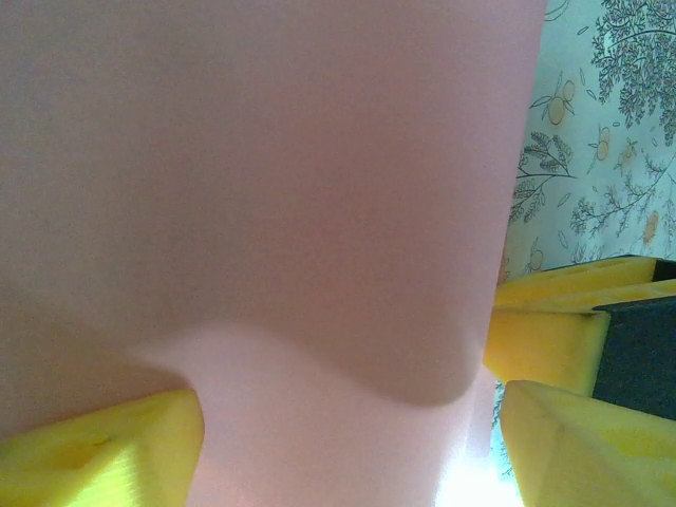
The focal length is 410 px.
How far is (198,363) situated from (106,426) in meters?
0.02

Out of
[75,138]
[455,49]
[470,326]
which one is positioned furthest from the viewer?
[470,326]

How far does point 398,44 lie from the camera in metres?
0.11

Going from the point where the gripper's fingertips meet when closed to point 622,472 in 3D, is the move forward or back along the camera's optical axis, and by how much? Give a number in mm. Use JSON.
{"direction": "back", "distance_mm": 38}

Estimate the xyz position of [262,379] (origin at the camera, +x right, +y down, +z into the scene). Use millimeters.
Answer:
(-20, 32, 104)

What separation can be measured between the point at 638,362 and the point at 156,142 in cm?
11.7

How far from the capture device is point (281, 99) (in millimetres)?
92

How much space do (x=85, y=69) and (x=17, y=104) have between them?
0.01 m

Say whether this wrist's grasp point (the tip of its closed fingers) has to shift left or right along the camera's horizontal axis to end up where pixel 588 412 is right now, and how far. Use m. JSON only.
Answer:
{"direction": "right", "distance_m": 0.043}

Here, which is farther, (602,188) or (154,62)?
(602,188)

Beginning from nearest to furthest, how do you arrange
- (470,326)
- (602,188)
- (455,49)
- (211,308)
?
(211,308) → (455,49) → (470,326) → (602,188)

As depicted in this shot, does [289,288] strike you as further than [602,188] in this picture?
No

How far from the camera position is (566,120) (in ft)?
0.54

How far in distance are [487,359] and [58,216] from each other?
0.12 metres

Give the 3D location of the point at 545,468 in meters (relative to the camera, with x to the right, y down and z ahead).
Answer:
(0.037, 0.038, 0.073)

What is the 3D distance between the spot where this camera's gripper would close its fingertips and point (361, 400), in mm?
35

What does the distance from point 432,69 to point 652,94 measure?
0.17 meters

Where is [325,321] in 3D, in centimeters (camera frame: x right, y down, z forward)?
(-0.4, 1.8, 11.2)

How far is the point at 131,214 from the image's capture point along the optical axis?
79 millimetres

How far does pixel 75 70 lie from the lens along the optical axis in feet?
0.23

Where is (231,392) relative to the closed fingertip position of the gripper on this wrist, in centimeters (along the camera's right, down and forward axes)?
(-2.8, -0.1, 0.6)

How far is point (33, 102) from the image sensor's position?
6.7 centimetres

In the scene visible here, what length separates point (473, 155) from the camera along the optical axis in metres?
0.13

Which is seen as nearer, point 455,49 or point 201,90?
point 201,90

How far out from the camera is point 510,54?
0.14m

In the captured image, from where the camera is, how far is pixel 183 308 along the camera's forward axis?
0.09m

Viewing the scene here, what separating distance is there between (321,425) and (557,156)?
0.453 ft
